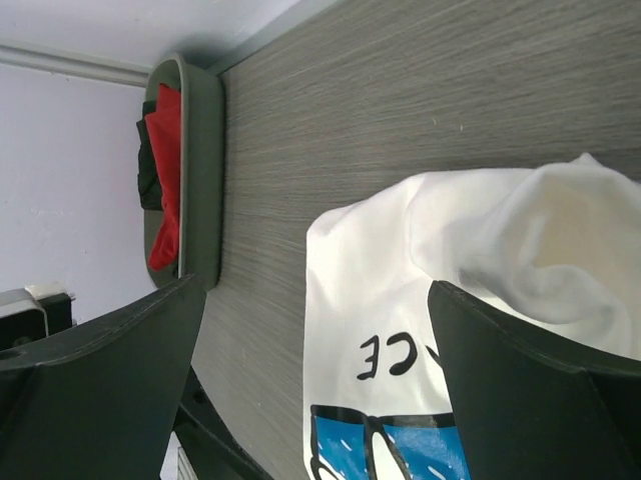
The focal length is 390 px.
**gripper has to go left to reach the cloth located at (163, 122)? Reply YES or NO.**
YES.

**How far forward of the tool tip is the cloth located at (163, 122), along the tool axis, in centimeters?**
Approx. 34.6 cm.

